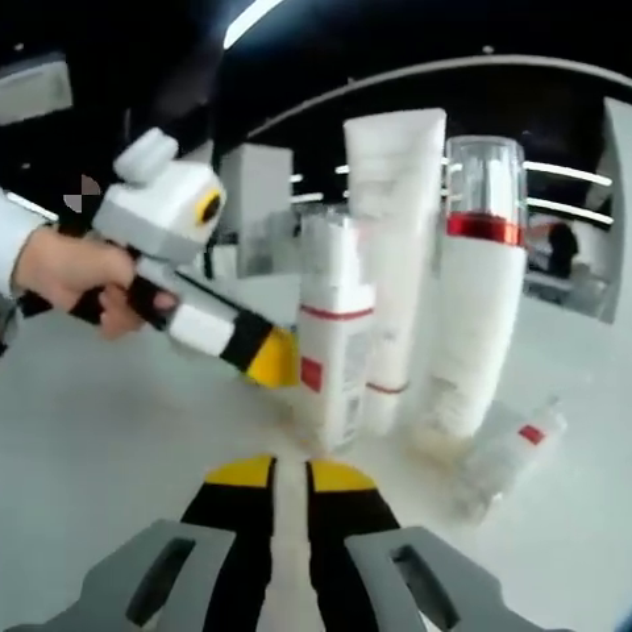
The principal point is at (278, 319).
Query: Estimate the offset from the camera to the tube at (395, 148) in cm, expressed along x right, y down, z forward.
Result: (5.3, -9.4, 11.6)
